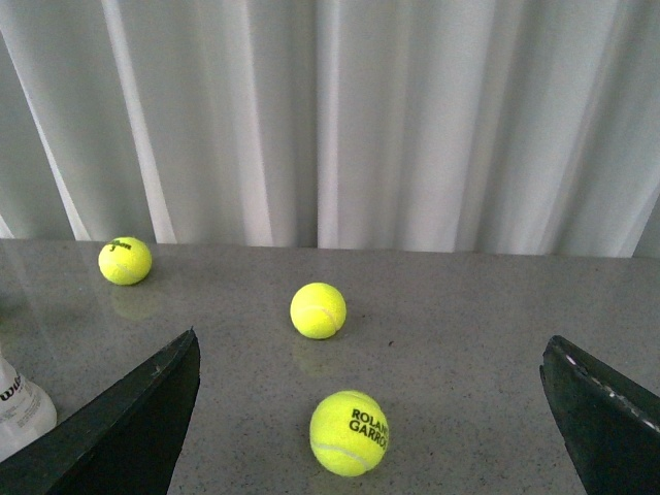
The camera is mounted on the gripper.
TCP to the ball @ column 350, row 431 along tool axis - 0.134 meters
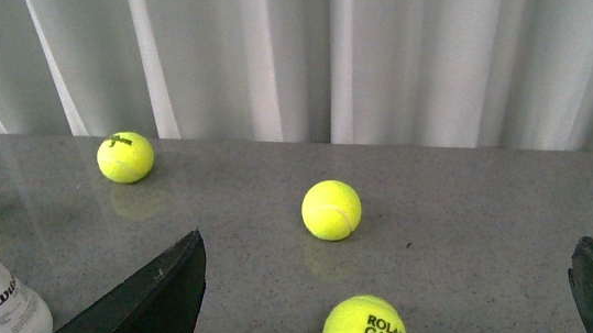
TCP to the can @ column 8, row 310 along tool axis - 0.161 meters
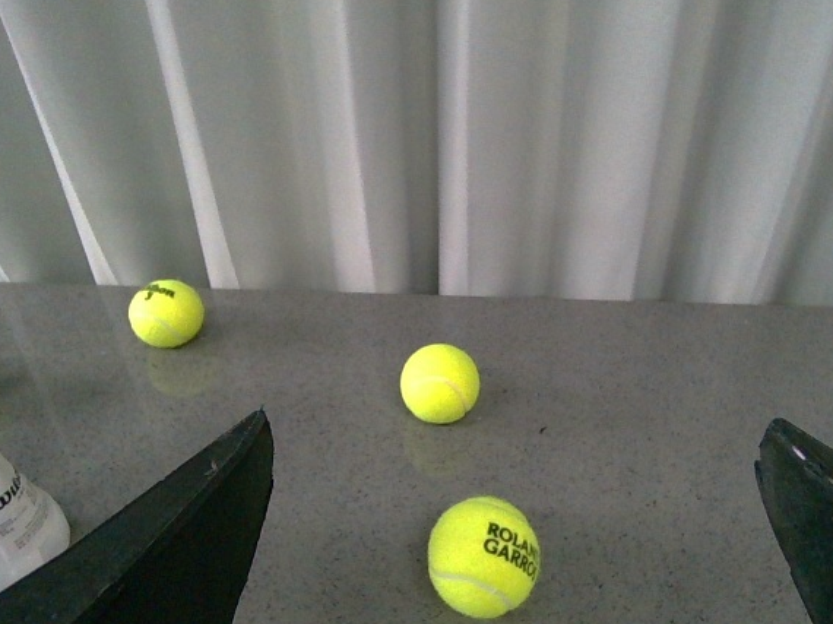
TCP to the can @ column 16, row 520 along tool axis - 0.162 meters
